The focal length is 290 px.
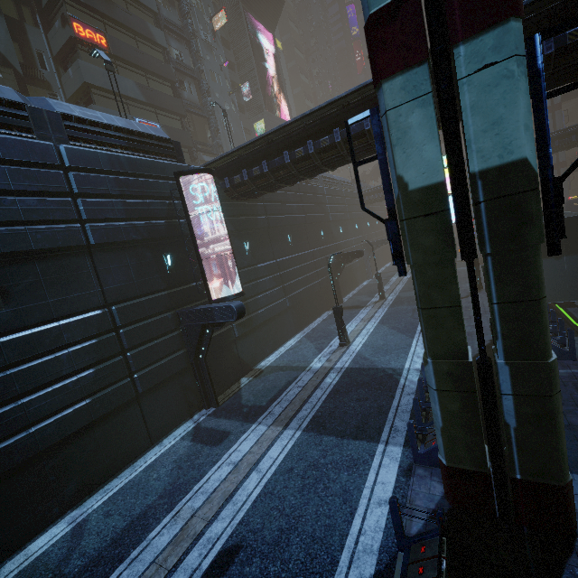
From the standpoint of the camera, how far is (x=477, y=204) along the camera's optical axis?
499 cm

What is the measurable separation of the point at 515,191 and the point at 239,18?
177 feet

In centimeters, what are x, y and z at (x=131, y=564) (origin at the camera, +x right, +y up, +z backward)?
(-384, -672, -704)

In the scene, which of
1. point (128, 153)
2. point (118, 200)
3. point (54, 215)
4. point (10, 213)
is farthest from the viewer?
point (128, 153)

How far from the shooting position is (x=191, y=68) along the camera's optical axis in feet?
102

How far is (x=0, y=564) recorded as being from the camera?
7922mm

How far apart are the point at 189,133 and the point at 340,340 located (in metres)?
24.7

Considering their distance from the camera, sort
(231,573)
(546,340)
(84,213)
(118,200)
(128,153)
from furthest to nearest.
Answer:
1. (128,153)
2. (118,200)
3. (84,213)
4. (231,573)
5. (546,340)

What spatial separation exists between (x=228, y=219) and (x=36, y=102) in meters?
9.08

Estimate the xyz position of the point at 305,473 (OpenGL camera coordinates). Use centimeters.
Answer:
(50, -549, -859)

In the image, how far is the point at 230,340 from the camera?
52.6 ft

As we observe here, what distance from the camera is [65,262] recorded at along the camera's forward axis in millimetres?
10039

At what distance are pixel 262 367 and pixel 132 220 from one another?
413 inches

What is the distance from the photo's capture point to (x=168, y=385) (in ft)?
41.9

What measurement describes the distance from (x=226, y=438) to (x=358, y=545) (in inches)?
248

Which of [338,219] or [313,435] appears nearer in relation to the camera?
[313,435]

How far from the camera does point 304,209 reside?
25.8 meters

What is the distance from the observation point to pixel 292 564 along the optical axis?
621 centimetres

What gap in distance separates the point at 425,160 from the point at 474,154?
74 centimetres

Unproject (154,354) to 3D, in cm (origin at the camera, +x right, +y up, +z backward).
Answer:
(-565, -276, -1217)

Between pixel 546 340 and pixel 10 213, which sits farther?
pixel 10 213

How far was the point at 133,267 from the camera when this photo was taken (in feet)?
39.5

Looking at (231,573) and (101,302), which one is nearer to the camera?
(231,573)
